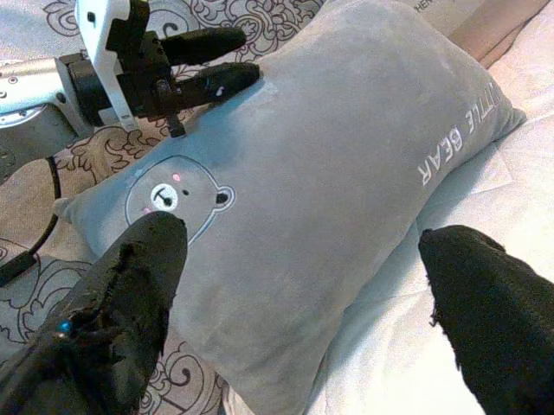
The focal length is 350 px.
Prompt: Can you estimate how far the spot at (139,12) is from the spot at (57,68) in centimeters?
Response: 7.9

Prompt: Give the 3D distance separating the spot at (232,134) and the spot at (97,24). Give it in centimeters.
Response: 11.5

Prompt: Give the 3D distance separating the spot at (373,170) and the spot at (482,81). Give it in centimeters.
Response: 17.0

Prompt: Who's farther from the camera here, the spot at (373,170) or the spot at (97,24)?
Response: spot at (373,170)

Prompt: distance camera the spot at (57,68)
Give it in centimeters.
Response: 24.1

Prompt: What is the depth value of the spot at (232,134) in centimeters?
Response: 28.2

